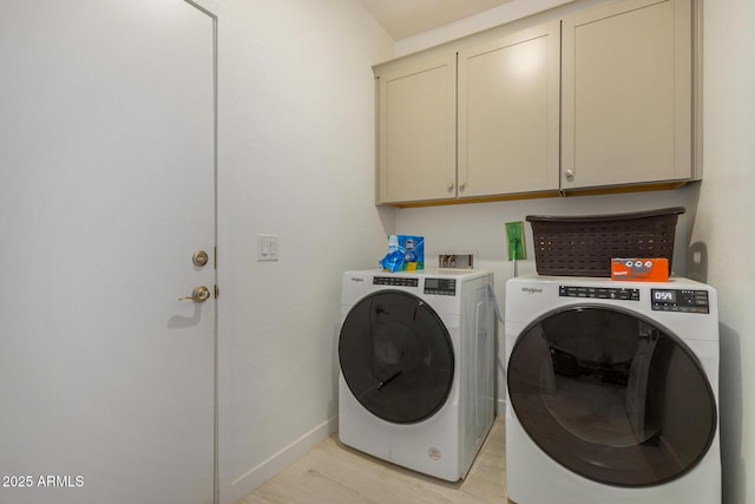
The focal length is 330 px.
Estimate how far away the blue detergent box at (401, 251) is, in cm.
180.6
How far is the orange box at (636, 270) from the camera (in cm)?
121.7
